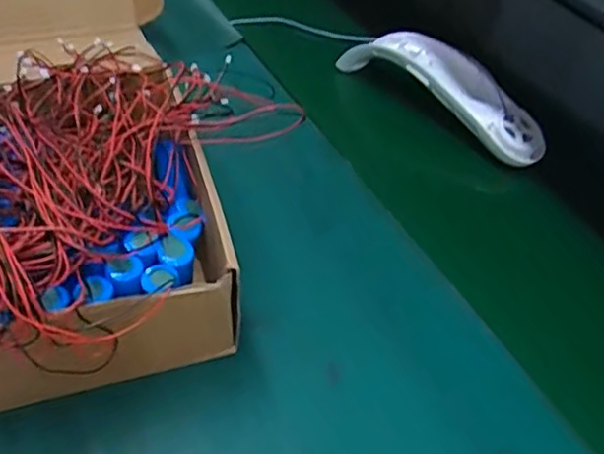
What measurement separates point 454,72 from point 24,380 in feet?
1.375

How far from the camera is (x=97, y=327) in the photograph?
0.284 metres

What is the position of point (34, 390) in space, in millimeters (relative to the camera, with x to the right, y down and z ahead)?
(-135, 82, 318)

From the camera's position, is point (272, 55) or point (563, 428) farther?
point (272, 55)

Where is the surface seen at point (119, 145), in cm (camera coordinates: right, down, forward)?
(-9.8, -4.4, 34.0)

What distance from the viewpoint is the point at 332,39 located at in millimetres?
616

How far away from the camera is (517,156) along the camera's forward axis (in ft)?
1.603

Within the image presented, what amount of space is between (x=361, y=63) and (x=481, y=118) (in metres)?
0.143

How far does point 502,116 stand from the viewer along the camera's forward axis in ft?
1.638

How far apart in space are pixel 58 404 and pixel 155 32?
373 mm

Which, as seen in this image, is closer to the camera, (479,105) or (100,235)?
(100,235)

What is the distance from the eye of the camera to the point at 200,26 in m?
0.607

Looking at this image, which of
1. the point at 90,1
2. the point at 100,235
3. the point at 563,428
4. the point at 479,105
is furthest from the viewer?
the point at 90,1

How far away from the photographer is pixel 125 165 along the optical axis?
32.9cm

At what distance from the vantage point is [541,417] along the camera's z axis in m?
0.341

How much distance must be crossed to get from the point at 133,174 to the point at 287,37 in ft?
1.108

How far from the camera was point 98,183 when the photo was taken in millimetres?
323

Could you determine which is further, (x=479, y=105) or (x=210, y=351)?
(x=479, y=105)

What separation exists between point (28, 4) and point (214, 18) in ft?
0.548

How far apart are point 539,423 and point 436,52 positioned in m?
0.337

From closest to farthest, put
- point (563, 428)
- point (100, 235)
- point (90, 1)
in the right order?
point (100, 235), point (563, 428), point (90, 1)

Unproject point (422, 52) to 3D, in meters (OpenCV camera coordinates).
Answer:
(0.106, -0.153, 0.554)

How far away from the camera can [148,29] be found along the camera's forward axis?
0.580 meters
